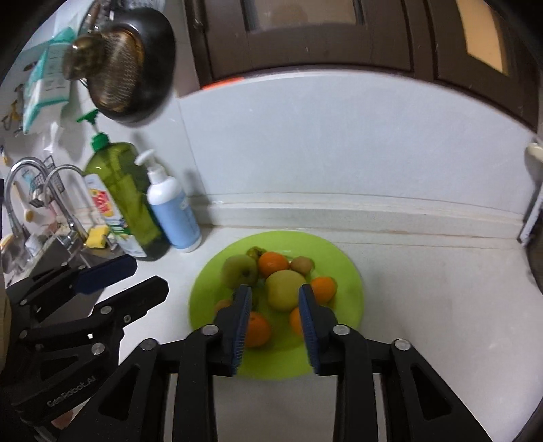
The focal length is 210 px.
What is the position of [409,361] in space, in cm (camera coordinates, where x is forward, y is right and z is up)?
(5.4, 5.0, -4.7)

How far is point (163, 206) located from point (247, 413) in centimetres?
29.6

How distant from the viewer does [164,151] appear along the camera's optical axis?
12.76 inches

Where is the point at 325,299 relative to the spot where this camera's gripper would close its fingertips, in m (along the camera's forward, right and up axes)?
(0.101, 0.059, -0.039)

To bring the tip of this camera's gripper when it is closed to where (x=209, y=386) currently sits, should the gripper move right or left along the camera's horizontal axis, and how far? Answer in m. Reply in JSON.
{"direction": "left", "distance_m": 0.022}

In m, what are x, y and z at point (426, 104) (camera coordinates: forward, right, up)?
(0.187, 0.206, 0.175)

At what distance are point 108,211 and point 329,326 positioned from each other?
0.36m

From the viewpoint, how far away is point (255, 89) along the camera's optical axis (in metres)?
0.23

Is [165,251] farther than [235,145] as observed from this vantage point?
Yes

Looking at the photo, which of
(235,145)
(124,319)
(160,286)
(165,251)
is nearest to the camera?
(124,319)

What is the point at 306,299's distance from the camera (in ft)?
0.34

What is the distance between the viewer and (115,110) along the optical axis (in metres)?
0.23

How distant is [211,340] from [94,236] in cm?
61.2

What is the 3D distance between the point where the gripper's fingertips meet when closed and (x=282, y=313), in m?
0.13

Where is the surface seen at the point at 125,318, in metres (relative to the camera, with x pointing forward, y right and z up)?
(0.091, -0.086, -0.048)

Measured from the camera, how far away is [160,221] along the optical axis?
309mm

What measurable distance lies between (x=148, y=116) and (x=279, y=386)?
0.44 meters

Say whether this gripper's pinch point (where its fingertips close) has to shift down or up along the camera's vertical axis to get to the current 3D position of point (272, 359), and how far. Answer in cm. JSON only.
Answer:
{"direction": "down", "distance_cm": 9.5}

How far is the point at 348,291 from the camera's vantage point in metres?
0.24

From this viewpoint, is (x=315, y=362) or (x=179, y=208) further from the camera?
(x=179, y=208)

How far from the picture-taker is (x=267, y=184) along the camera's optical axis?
337 millimetres

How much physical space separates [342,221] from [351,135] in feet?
0.46

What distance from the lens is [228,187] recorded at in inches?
14.00

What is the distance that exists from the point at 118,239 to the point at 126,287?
0.09 meters

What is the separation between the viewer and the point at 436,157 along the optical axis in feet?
0.76

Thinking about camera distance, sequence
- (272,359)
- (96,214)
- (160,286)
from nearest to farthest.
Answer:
(160,286), (272,359), (96,214)

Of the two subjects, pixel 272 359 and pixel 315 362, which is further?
pixel 272 359
